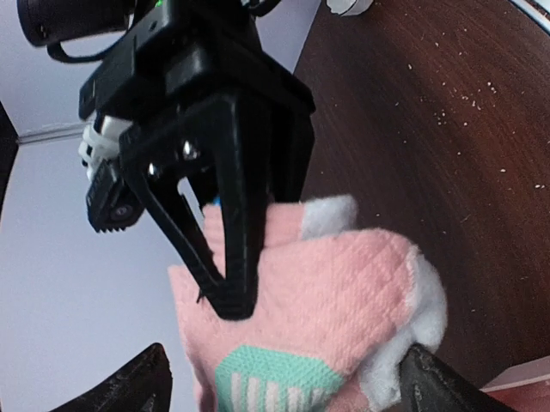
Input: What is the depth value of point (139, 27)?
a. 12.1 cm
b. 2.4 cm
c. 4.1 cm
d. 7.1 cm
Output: d.
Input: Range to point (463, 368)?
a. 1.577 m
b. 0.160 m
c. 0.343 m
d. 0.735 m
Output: c.
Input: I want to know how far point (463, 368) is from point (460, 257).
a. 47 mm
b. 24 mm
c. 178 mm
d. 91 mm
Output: c.
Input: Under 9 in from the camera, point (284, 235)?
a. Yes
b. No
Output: a.
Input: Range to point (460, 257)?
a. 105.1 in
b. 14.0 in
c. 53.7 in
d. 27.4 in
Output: b.
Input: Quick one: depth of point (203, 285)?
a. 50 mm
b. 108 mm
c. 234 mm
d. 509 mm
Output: b.
